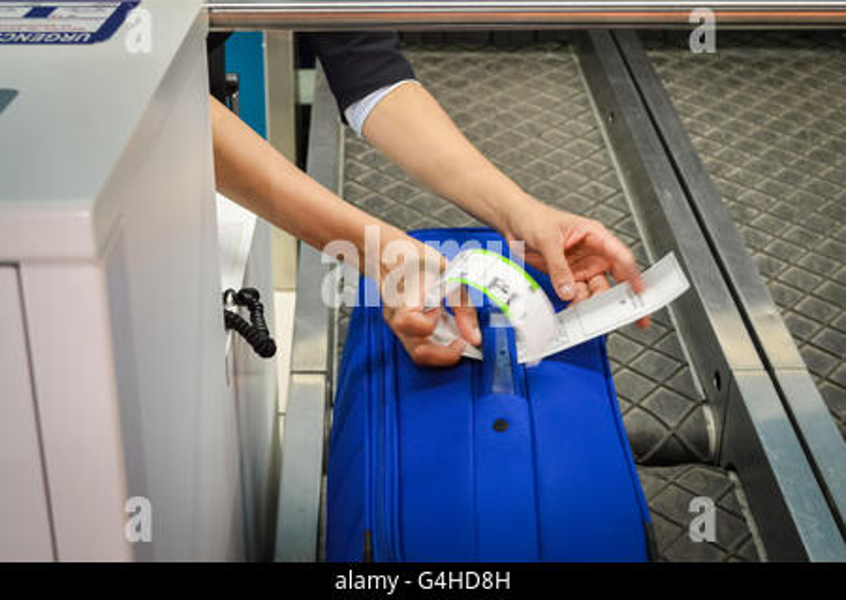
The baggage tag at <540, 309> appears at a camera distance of 2.03 meters.
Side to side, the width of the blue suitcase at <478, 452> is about 0.38 meters.
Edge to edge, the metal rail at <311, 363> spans 0.06 meters.
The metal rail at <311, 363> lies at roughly 2.74 meters from the camera.
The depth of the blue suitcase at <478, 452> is 1.97 meters.
